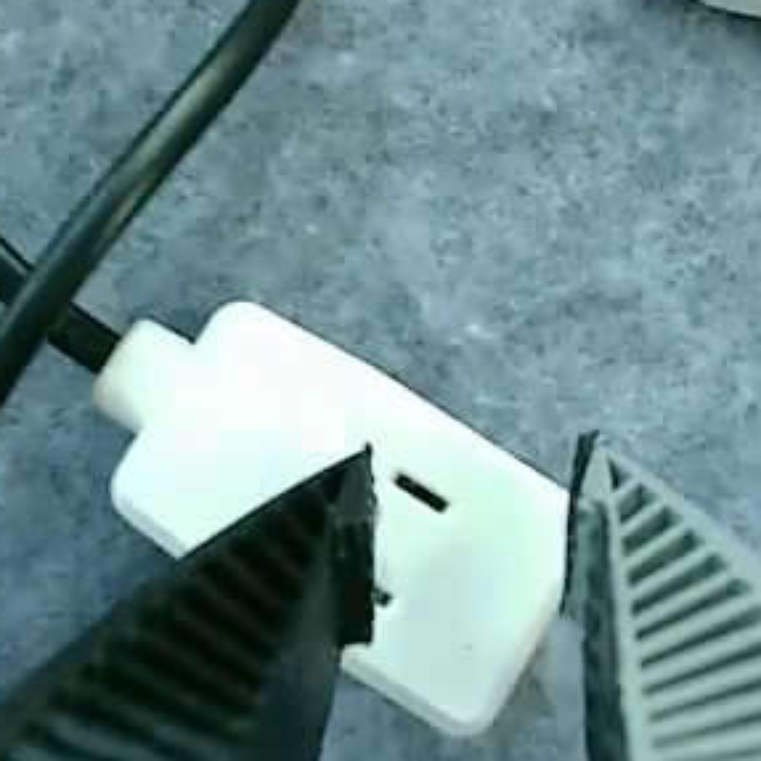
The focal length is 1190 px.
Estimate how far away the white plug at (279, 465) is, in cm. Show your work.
True size ≈ 5.9 cm
Endpoints: (114, 358), (543, 637)
Size in pixels = √((543 − 114)² + (637 − 358)²) = 512 px
Depth = focal length × true size / size in pixels = 1190 × 5.9 / 512 = 13.7 cm
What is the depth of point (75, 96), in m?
0.154
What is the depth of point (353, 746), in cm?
15.0
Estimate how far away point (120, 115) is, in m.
0.155
